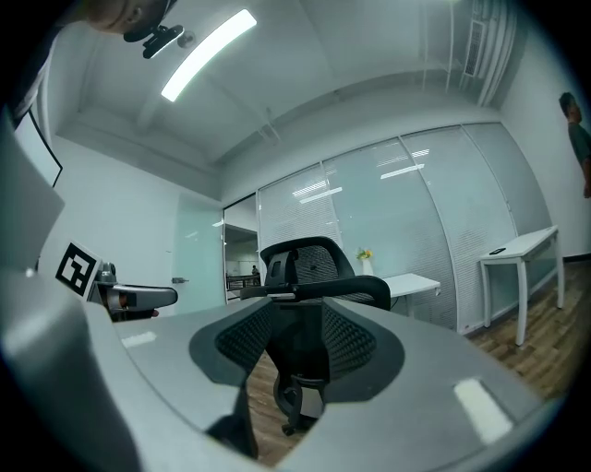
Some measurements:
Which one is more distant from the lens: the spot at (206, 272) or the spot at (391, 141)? The spot at (206, 272)
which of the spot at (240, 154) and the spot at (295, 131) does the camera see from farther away The spot at (240, 154)
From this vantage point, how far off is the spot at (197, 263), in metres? 1.86 meters
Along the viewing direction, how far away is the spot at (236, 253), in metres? 2.34 meters
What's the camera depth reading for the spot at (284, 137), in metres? 2.09 meters
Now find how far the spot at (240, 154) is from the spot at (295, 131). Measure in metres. 1.29 meters
